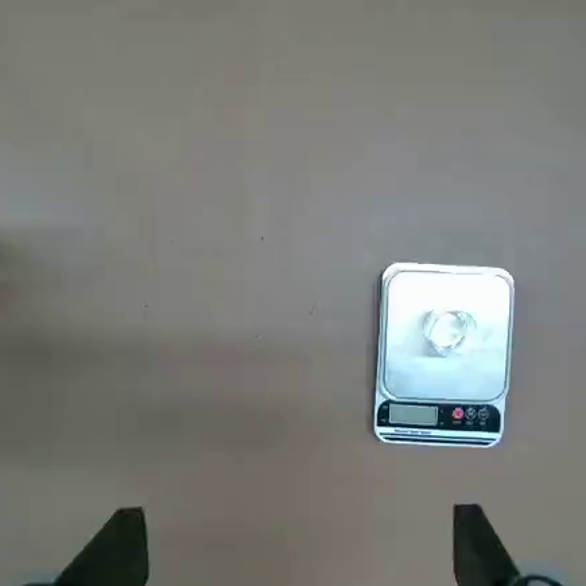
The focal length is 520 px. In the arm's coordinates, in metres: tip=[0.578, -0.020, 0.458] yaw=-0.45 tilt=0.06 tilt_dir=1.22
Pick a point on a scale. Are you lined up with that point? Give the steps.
Scale: pixel (445, 385)
Going straight down, the gripper lands at: (330, 352)
Gap right in the picture ≈ 0.127 m
Gap up in the picture ≈ -0.034 m
Picture right, in the arm's axes = (cos(yaw), sin(yaw)) = (cos(-0.45), sin(-0.45)) = (0.900, -0.435)
Picture up, in the arm's axes = (-sin(yaw), cos(yaw)) = (0.435, 0.900)
Move = gap right · picture right + gap up · picture up = 0.127 · (0.900, -0.435) + (-0.034) · (0.435, 0.900) = (0.100, -0.086) m
Goal = tip + move = (0.578, -0.020) + (0.100, -0.086) = (0.678, -0.106) m
Length of the move = √(0.100² + (-0.086)²) = 0.132 m
Lined up (within 0.02 m)? 0.132 ≥ 0.02, so no
